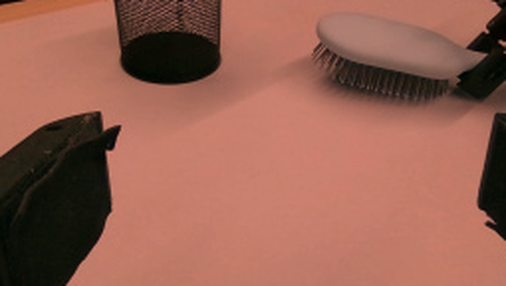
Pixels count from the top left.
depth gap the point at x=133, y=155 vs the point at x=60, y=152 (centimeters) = 18.9
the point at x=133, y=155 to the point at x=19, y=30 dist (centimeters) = 21.6
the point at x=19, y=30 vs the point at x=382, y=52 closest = point at x=382, y=52
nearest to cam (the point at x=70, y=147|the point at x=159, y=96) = point at x=70, y=147
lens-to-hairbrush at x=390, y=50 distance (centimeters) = 31.6
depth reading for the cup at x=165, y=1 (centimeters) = 29.6
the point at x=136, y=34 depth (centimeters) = 31.5
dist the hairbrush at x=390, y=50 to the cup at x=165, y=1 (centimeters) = 16.6
